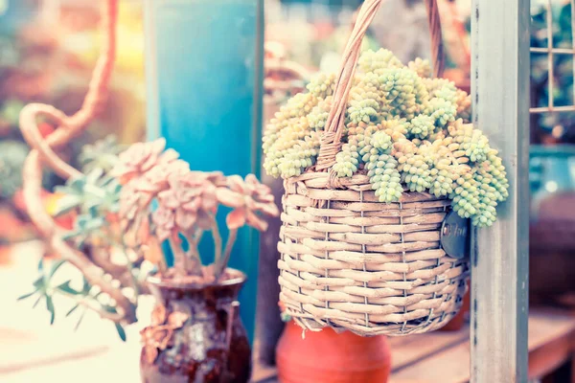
Relative to the camera, the clay pot rim at pixel (199, 286) sits at a depth of 994 mm.
The photo places the green succulent plant at pixel (394, 137) at a depth of 890 mm.
The surface at (207, 287) lies at roughly 997 mm from the camera.
